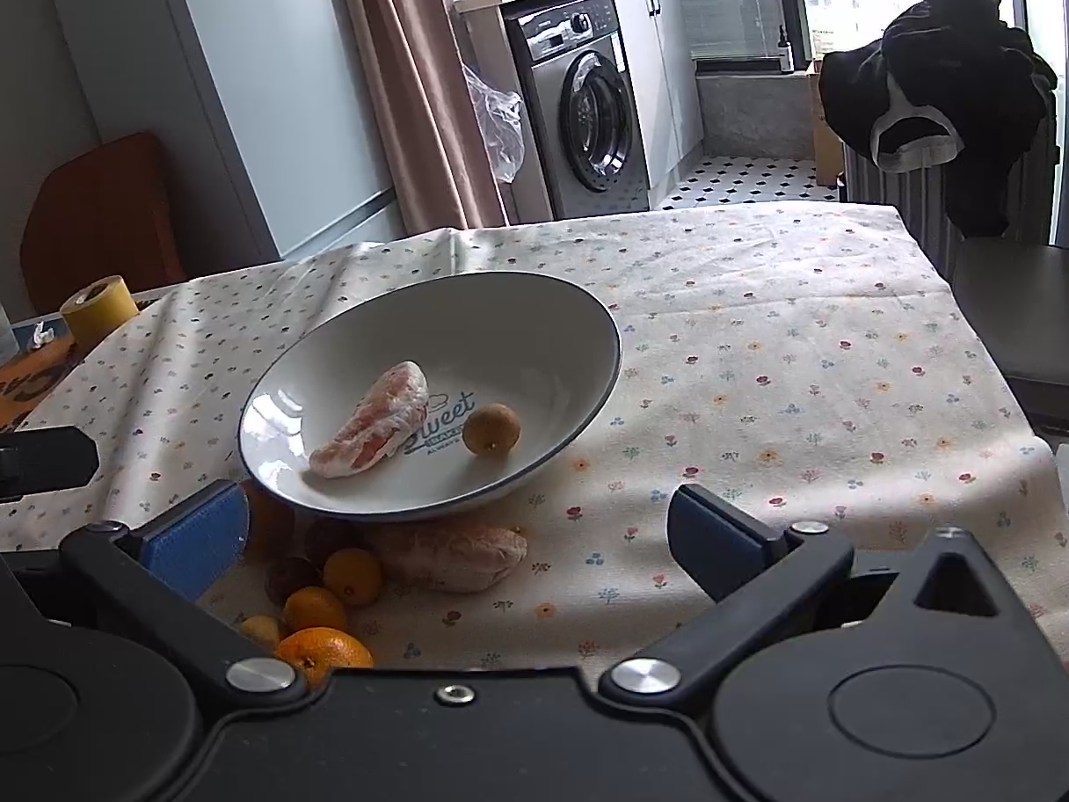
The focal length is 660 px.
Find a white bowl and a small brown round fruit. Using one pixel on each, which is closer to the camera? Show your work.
White bowl: pixel (531, 342), depth ~ 38.1 cm
Small brown round fruit: pixel (491, 430), depth ~ 31.3 cm
Depths: 31.3 < 38.1
Closer: small brown round fruit
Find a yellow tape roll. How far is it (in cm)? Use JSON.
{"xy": [101, 307], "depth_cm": 61.1}
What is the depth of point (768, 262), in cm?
41.8
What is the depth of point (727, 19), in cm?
244.9
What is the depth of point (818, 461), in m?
0.258
